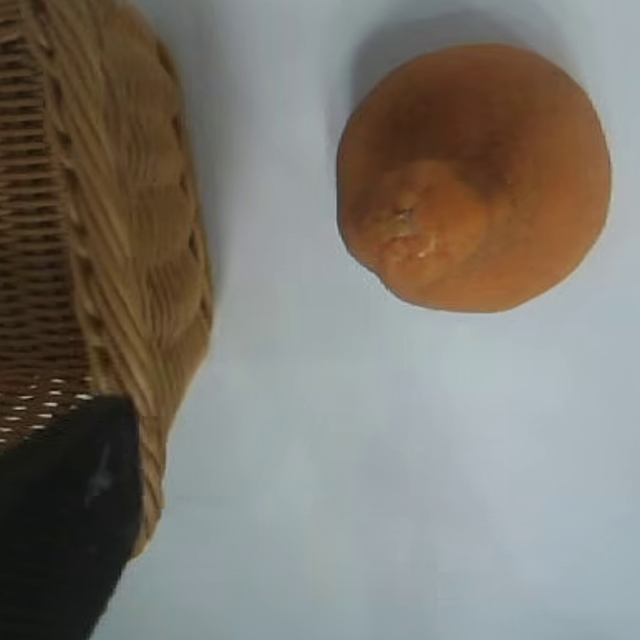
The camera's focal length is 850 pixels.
(1) What's the actual width across the orange? Report lengths in centimetres.
Solution: 8.4 cm
(2) Please tell me the depth of the orange as seen from the camera. Report lengths in centimetres.
Solution: 22.2 cm
